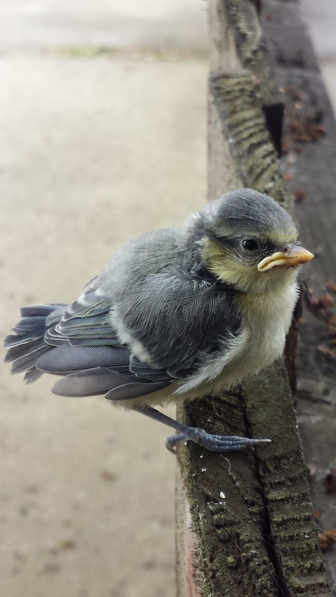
Depth of the fledgling bird at [174, 315] from the viewer? Answer: It's roughly 226 mm from the lens.
